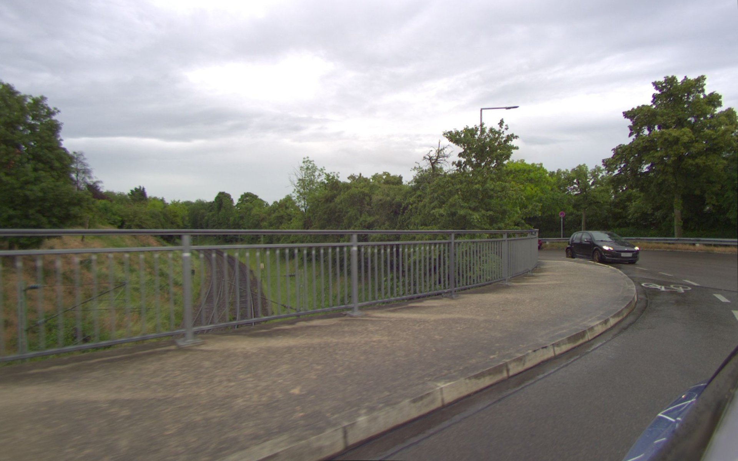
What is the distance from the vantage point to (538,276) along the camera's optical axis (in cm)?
986

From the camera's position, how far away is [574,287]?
8.25 metres

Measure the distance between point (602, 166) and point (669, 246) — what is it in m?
7.90

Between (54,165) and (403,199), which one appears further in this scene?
(54,165)

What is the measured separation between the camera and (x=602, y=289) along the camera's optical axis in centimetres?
812

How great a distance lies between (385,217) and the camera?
74.1 ft

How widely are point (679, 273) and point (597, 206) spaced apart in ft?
67.3

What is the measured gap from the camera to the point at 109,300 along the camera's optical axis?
105 feet

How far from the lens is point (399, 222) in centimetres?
2314

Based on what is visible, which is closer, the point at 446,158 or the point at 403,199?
the point at 446,158

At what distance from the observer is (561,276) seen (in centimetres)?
1009

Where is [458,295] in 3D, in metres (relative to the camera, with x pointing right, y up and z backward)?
(3.68, -2.59, -14.90)

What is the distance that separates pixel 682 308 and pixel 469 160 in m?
10.6

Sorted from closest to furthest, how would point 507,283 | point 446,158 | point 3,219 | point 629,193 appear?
point 507,283 < point 446,158 < point 3,219 < point 629,193

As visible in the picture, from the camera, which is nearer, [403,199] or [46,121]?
[403,199]

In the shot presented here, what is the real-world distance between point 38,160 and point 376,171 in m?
47.8

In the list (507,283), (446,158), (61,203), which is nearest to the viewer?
(507,283)

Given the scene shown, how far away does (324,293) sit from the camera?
116 feet

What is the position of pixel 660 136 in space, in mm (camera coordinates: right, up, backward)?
(17927, 5242, -23067)

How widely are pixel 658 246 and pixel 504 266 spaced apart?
74.6 ft

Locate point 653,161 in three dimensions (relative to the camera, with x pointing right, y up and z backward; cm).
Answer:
(1778, 383, -2344)

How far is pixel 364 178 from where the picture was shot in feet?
119

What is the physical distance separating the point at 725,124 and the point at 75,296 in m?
45.1
